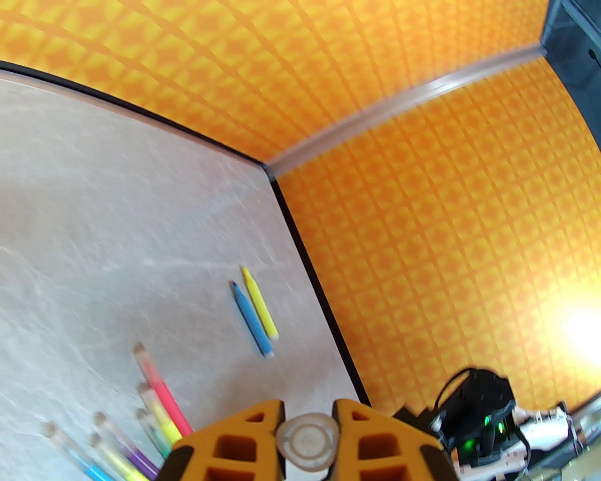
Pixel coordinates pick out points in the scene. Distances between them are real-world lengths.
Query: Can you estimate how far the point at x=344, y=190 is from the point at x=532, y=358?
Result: 26.8 inches
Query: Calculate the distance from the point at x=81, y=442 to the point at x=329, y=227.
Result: 28.4 inches
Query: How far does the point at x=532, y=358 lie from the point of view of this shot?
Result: 23.7 inches
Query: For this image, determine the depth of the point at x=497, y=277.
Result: 25.5 inches
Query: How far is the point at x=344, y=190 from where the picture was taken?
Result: 31.1 inches
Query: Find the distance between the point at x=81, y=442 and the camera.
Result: 6.5 inches
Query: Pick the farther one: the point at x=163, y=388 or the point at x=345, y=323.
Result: The point at x=345, y=323
